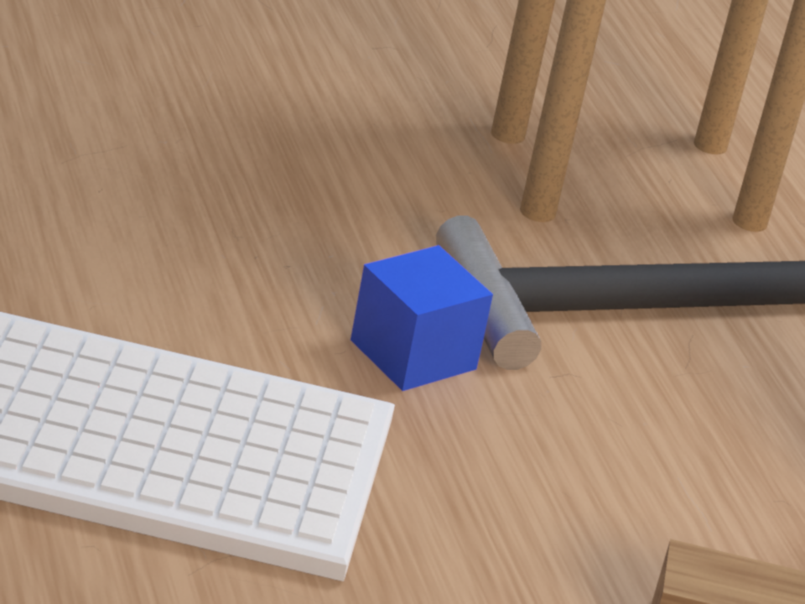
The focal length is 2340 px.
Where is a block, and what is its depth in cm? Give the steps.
Location: (420, 317)
Edge pixels: (408, 389), (434, 247)
Size in the image = √((434 − 408)² + (389 − 247)²) = 144 px
Physical size ≈ 7.9 cm
Depth = focal length × physical size / size in the image = 2340 × 7.9 / 144 = 128.4 cm
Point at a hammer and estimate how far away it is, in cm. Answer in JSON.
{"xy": [605, 288], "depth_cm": 129.5}
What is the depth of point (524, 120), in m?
1.45
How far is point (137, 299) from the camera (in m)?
1.25
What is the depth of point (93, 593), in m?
1.05
